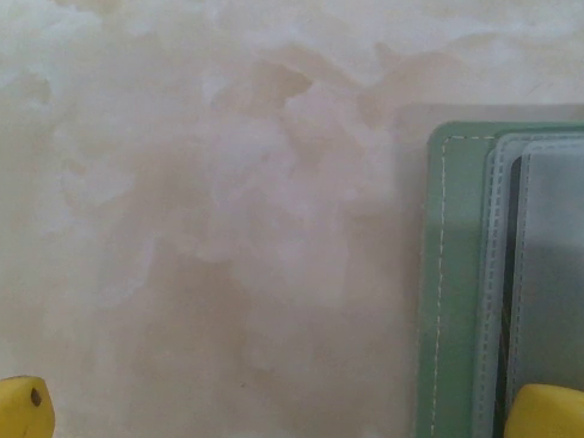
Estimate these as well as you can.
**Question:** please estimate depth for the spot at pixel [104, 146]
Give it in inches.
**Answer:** It's about 4.7 in away.

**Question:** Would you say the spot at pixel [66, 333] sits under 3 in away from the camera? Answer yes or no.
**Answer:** No

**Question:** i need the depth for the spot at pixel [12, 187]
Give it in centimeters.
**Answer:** It's 12.3 cm away.

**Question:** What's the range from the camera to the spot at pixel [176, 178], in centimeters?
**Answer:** 11.5 cm from the camera.

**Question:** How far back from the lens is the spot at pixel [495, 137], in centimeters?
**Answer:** Roughly 10.1 cm from the viewpoint.

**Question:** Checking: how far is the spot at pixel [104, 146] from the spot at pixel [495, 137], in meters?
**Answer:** That's roughly 0.093 m.

